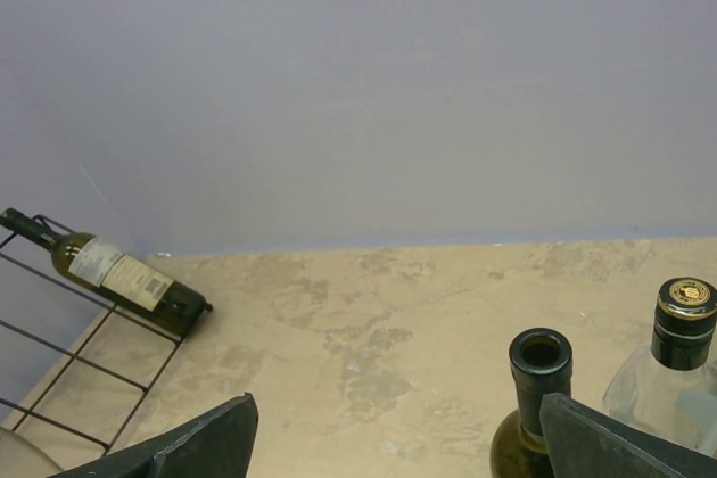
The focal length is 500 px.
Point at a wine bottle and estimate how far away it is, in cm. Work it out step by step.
Position in the image: (90, 261)
Edge pixels: (91, 290), (114, 246)
Span in pixels = √((114 - 91)² + (290 - 246)²) = 50 px
Real span ≈ 7.1 cm
Depth = focal length · real span / span in pixels = 500 · 7.1 / 50 = 71.0 cm
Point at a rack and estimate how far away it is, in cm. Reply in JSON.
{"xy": [73, 357], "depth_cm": 79.5}
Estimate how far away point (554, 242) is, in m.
0.722
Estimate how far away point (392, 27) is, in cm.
58.8
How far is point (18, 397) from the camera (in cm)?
78.8
